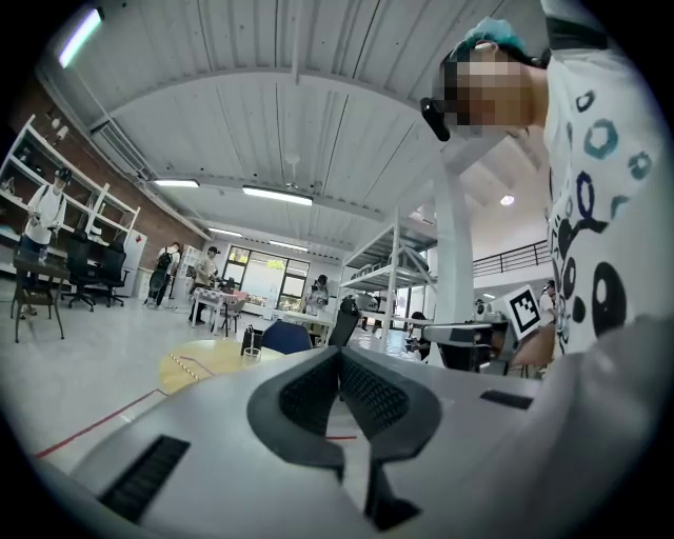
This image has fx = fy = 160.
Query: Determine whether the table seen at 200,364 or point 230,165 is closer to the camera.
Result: the table seen at 200,364
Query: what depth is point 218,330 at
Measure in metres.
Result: 2.85 meters
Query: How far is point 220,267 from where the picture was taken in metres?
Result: 4.81 meters
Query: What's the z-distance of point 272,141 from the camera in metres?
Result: 1.75 meters
